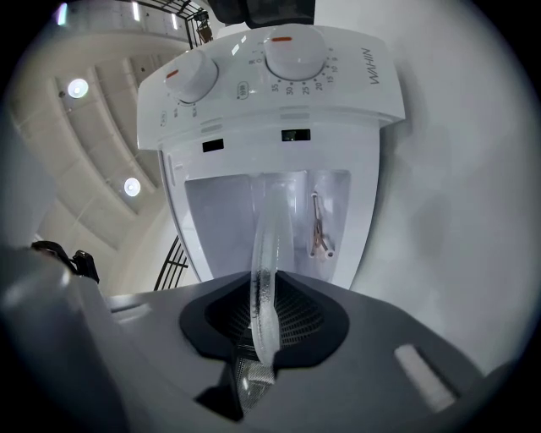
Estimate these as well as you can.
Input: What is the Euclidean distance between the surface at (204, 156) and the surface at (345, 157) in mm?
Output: Close to 134 mm.
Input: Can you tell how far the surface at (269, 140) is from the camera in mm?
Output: 103 mm or so.
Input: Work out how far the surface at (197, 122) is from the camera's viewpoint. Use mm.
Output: Approximately 76 mm.
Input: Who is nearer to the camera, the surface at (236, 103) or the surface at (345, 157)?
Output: The nearer one is the surface at (236, 103).
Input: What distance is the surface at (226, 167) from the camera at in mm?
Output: Its depth is about 116 mm.
